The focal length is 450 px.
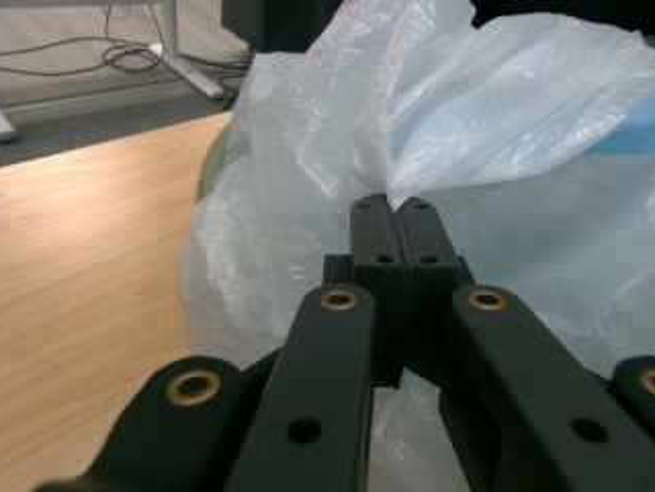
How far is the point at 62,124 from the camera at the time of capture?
1569 mm

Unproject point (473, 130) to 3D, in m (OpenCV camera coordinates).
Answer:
(0.044, -0.035, 0.130)

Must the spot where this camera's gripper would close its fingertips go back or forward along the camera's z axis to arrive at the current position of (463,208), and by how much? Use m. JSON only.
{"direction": "forward", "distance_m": 0.020}

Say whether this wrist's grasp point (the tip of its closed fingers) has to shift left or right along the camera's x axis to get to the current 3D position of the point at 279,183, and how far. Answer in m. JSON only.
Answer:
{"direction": "left", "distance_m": 0.028}

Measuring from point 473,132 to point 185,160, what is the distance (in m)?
0.431

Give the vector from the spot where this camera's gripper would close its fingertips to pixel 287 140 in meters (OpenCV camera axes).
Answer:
(-0.026, -0.029, 0.036)

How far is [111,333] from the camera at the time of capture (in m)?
0.339

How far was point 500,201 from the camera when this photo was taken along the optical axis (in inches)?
5.00

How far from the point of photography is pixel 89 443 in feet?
0.927

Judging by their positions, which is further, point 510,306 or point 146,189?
point 146,189

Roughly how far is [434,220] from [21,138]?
5.651ft

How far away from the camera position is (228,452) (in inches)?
2.25

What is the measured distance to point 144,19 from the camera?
7.330 feet

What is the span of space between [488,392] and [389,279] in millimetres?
29

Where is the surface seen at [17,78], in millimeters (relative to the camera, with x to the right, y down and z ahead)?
(-1131, -611, 1710)

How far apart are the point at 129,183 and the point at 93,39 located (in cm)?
197.9

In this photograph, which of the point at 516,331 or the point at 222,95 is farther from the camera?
the point at 222,95

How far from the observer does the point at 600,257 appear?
12.6 cm

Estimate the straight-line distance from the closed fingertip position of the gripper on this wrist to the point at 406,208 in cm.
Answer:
0.9

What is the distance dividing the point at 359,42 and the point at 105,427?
27.7cm

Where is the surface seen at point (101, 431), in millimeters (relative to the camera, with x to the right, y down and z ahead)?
(-141, 116, 289)

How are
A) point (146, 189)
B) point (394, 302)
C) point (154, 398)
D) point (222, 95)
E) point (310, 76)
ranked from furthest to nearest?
1. point (222, 95)
2. point (146, 189)
3. point (310, 76)
4. point (394, 302)
5. point (154, 398)

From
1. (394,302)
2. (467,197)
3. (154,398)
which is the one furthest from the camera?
(467,197)

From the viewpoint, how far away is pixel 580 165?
0.128 metres

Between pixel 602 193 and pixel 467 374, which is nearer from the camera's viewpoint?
pixel 467 374

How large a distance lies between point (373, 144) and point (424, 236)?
0.042m

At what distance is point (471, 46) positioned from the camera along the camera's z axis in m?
0.144
